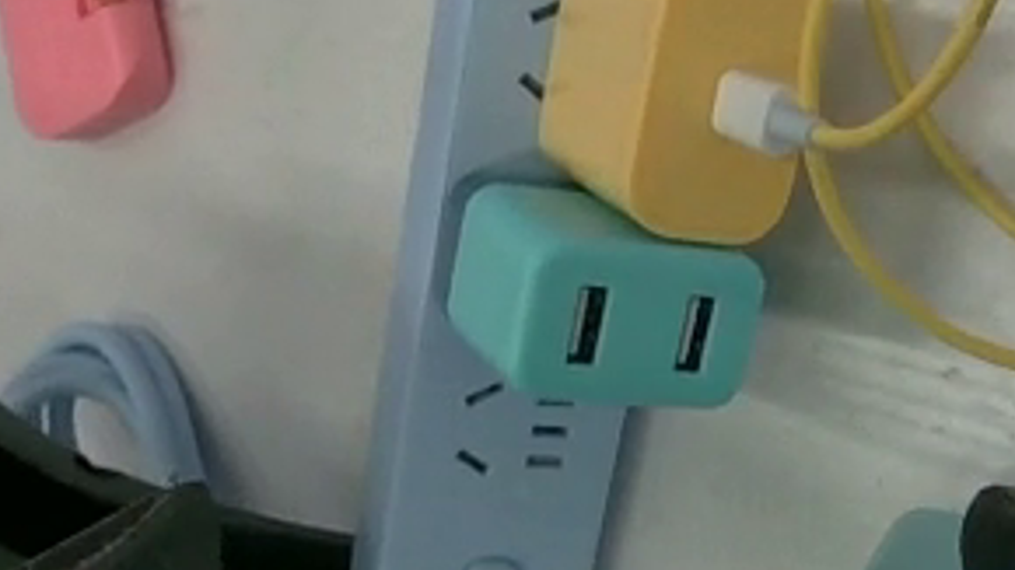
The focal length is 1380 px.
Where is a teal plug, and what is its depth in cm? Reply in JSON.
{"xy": [593, 309], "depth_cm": 20.2}
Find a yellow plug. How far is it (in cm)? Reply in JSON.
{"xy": [656, 19], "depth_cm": 19.5}
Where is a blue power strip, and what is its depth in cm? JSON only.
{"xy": [491, 477], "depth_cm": 25.8}
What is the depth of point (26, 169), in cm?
41.5
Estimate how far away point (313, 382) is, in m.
0.340
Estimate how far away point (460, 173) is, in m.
0.229
